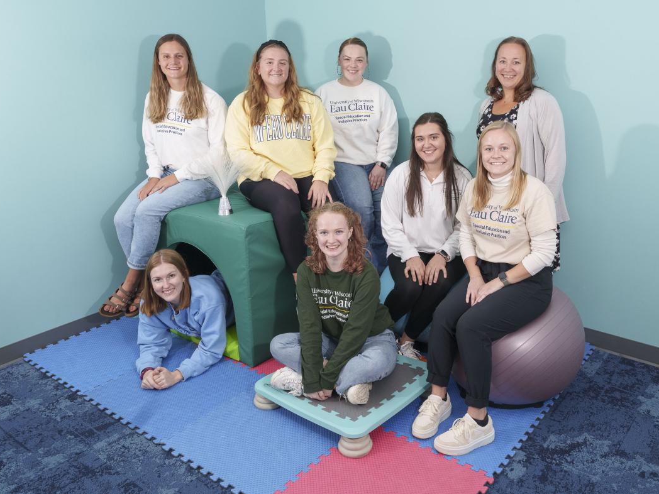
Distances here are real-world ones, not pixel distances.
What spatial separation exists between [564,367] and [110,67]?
103 inches

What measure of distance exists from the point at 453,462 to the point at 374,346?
0.53m

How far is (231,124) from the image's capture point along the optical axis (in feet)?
9.25

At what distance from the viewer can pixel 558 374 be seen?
2158 mm

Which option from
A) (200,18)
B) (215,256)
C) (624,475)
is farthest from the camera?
(200,18)

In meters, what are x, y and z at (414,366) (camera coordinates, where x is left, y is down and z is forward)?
(-0.36, 0.51, 2.43)

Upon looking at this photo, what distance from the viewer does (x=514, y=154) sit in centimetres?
213

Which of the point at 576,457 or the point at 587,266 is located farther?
the point at 587,266

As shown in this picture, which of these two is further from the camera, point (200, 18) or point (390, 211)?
point (200, 18)

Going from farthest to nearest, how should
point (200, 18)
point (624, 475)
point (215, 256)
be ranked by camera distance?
point (200, 18) > point (215, 256) > point (624, 475)

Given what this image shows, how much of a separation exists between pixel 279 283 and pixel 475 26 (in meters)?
1.59

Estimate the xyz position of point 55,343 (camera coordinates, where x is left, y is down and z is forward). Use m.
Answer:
(1.42, 0.50, 3.00)

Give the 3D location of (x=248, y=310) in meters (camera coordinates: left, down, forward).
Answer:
(0.37, 0.28, 2.58)

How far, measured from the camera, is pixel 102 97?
3.01m

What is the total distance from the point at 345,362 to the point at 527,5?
1826mm

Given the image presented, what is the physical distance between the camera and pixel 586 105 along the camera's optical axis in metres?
2.56

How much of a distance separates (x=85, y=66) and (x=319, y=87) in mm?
1277

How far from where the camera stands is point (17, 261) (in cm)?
284

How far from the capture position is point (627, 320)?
2.69 m

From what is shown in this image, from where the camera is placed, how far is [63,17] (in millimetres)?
2805

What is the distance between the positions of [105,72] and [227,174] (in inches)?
35.9

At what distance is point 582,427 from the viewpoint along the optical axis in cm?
218
